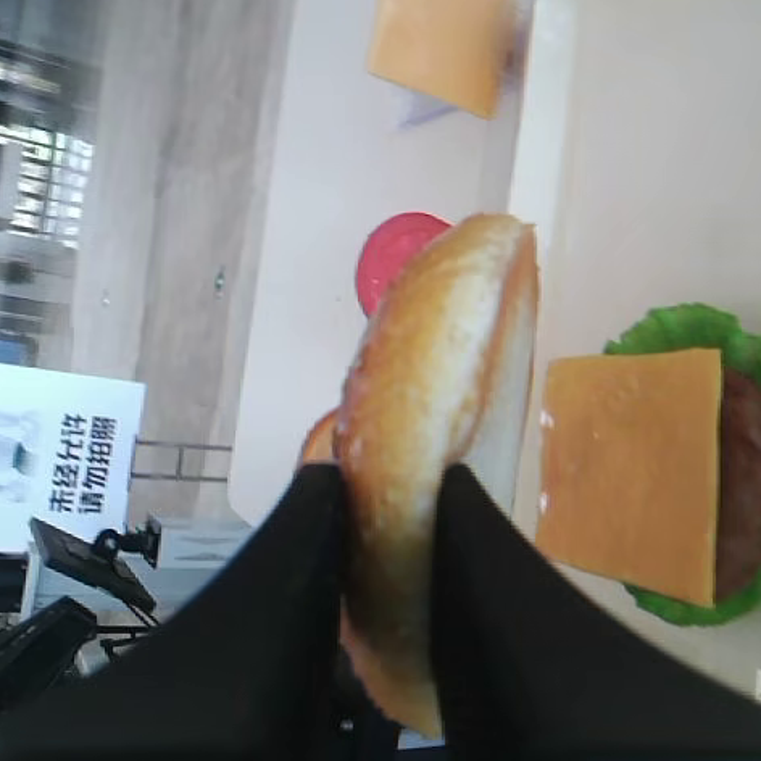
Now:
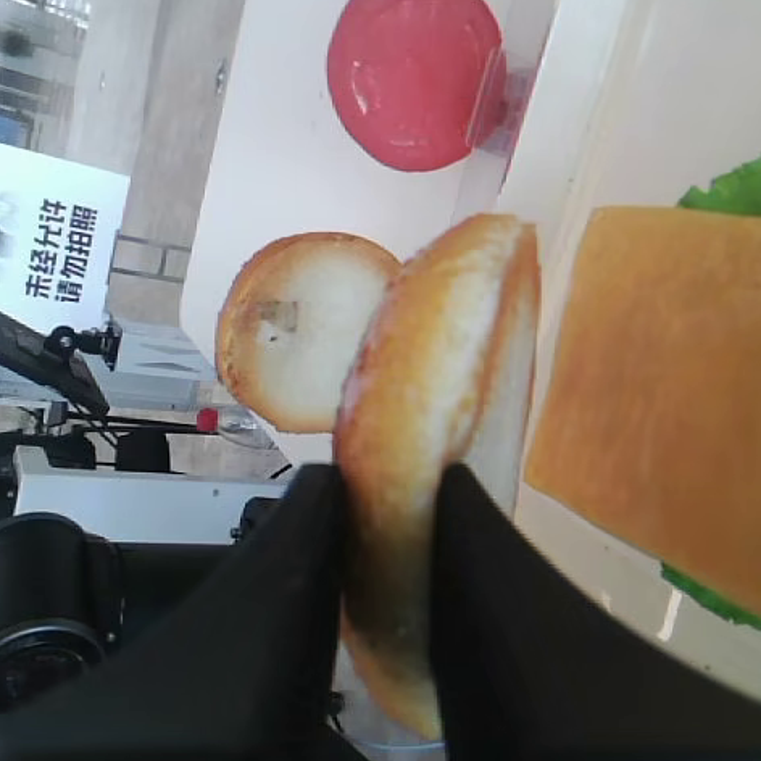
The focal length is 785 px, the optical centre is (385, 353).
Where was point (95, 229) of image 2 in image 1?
[115, 438]
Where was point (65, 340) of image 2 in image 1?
[110, 543]
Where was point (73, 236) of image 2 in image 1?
[93, 446]
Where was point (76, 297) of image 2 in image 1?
[98, 507]
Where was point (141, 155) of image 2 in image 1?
[144, 362]
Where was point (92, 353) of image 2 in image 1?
[135, 553]
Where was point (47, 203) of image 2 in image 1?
[68, 418]
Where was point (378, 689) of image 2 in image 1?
moved
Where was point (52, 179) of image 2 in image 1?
[72, 394]
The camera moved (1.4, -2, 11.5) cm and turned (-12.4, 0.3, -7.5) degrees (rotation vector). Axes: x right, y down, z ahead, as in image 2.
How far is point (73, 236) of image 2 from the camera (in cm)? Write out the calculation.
Match in image 1: (93, 446)
Lens distortion: small
With the camera's turn undone = (93, 446) rotated by (12.4, -0.3, 7.5) degrees = (89, 236)
Disparity in x = 89 − 73 = 16 px
Pixels from centre = 89 − 385 = -296 px
Depth = (focal length × move right − pixels from centre × move ahead) / disparity = (785 × 1.4 − (-296) × 11.5) / 16 = (1099 − (-3404)) / 16 = 4503 / 16 = 281.4 cm
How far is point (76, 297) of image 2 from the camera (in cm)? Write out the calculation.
Match in image 1: (98, 507)
Lens distortion: small
With the camera's turn undone = (98, 507) rotated by (12.4, -0.3, 7.5) degrees = (91, 297)
Disparity in x = 91 − 76 = 15 px
Pixels from centre = 91 − 385 = -294 px
Depth = (focal length × move right − pixels from centre × move ahead) / disparity = (785 × 1.4 − (-294) × 11.5) / 15 = (1099 − (-3381)) / 15 = 4480 / 15 = 298.7 cm
